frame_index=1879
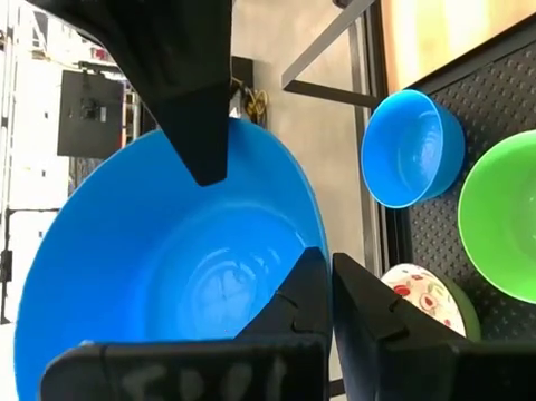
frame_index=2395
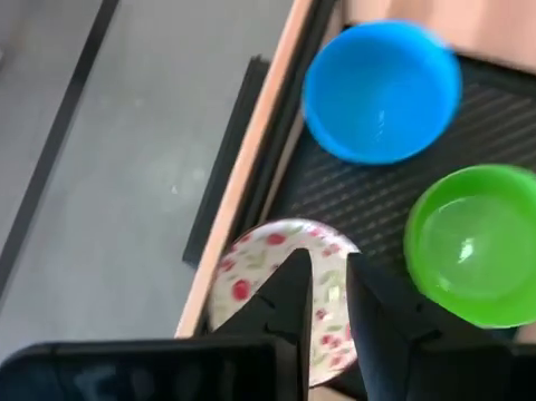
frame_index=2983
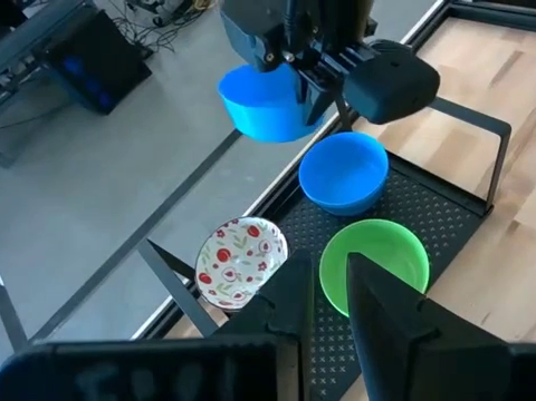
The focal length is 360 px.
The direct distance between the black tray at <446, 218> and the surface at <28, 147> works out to 2994 mm.
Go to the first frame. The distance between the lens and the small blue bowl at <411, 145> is 397 mm.
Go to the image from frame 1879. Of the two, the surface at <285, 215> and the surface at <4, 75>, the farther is the surface at <4, 75>.
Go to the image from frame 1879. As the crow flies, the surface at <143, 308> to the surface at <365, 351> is 124 mm.
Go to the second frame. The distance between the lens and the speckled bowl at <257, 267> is 299 mm.
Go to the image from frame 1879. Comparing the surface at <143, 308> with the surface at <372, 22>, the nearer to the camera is the surface at <143, 308>.
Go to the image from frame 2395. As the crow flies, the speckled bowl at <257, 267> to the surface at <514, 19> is 328 mm.
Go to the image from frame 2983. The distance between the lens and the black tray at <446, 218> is 437 mm.
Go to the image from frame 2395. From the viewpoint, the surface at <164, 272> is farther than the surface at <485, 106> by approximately 955 mm.
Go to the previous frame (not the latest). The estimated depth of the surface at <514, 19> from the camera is 316 mm.
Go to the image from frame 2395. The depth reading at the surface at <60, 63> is 1527 mm.
